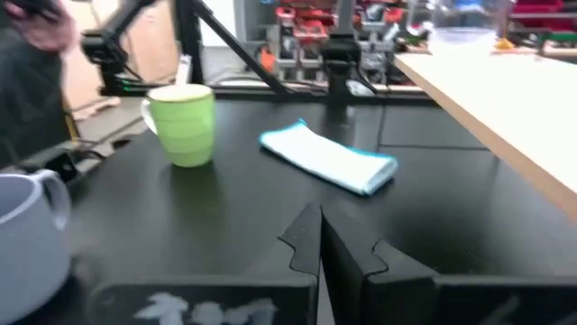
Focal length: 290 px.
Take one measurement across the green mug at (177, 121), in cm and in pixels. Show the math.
Physical size ≈ 12.1 cm
Edges: (177, 85), (177, 165)
Apparent size = 165 − 85 = 80 px
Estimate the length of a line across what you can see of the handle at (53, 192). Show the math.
Physical size ≈ 5.7 cm
Edges: (41, 170), (68, 220)
Apparent size = √((68 − 41)² + (220 − 170)²) = 57 px
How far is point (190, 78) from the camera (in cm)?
63.3
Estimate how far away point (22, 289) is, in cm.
21.9
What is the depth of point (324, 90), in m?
0.76
